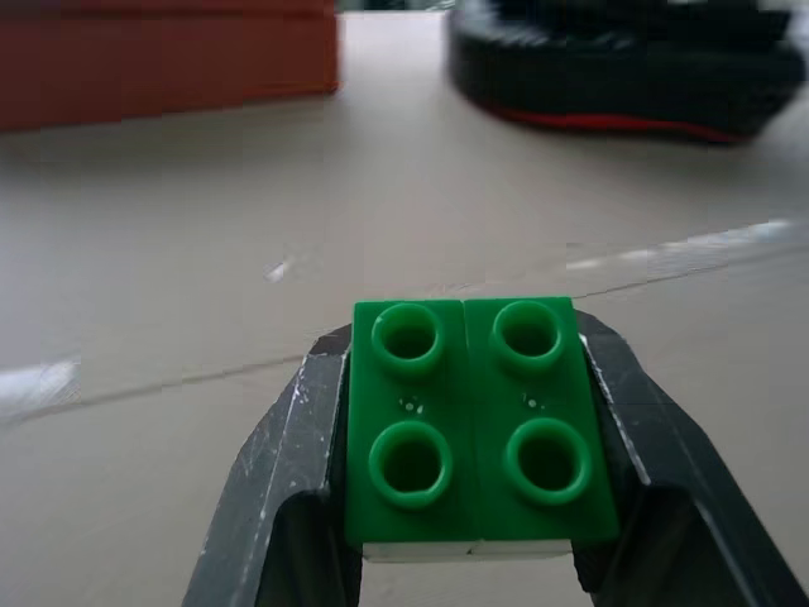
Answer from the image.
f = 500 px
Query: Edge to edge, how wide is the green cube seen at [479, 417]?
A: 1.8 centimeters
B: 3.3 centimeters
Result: B
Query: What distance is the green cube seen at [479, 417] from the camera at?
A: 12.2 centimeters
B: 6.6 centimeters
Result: B
